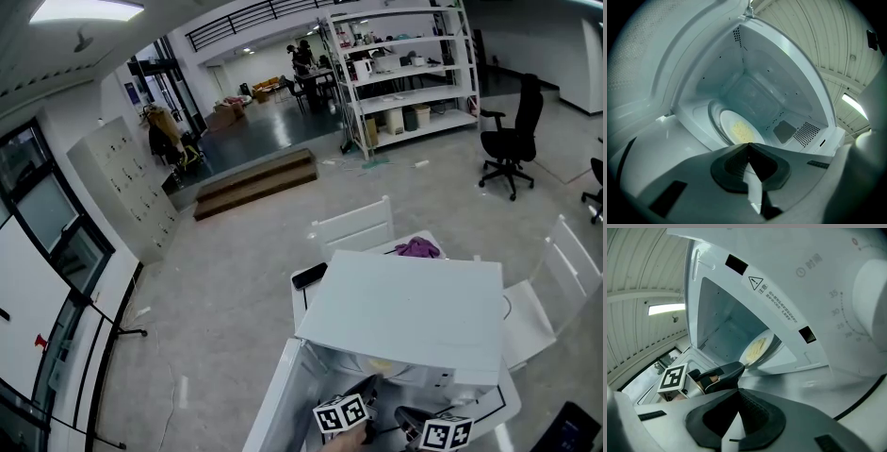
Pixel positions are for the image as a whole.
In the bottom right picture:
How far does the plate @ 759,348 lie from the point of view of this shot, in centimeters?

23.2 centimeters

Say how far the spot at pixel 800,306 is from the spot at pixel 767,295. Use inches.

1.3 inches

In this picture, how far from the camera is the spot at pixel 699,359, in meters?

0.282 meters

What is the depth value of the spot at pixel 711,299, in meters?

0.145 meters

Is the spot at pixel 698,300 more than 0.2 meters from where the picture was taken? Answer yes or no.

No

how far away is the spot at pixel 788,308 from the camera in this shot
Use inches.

3.0 inches

